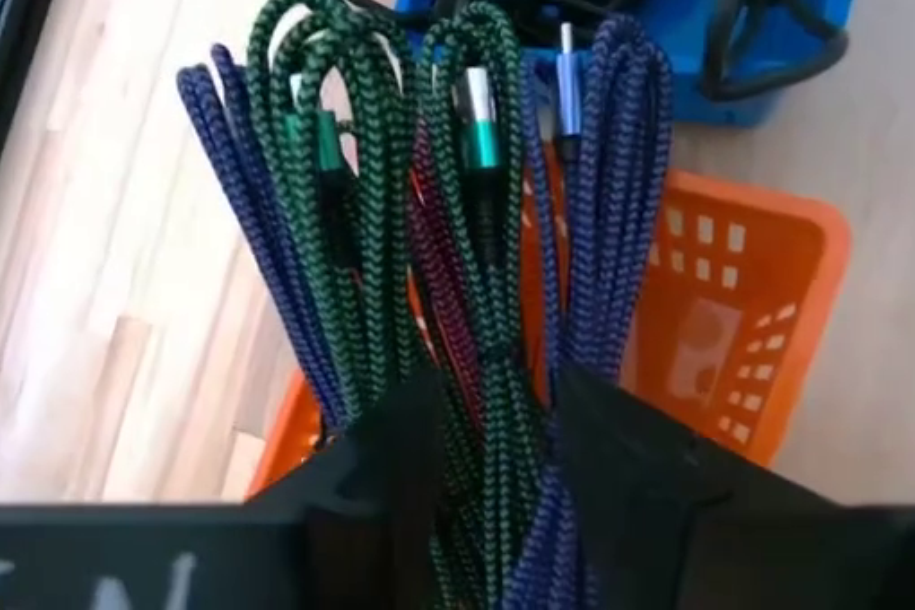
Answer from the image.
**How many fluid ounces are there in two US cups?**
There are 16 US fluid ounces in two US cups.

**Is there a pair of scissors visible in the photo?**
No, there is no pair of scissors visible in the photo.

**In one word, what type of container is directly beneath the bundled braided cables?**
Basket

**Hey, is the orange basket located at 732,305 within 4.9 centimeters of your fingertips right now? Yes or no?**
No

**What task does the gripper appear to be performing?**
The gripper appears to be handling bundles of braided cables at an orange container.

